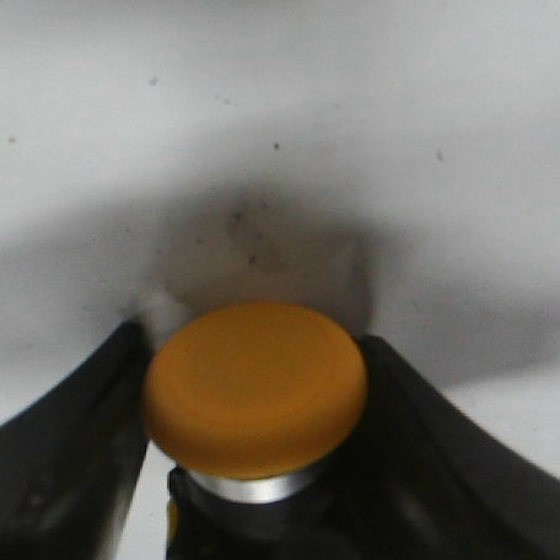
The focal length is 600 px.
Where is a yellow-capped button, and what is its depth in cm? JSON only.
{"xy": [254, 388], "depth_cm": 9.8}
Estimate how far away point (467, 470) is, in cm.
7.5
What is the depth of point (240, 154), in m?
0.106
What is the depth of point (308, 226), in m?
0.113
